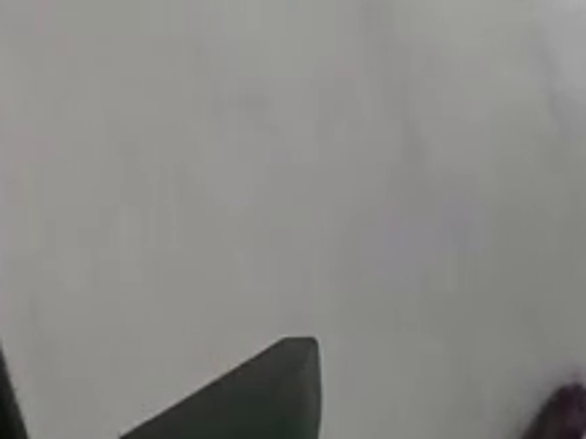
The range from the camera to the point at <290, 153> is 210 millimeters.
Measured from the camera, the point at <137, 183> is 222 millimeters away.
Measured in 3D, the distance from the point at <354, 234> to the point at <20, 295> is 89 millimeters.
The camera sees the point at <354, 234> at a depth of 206 millimeters.
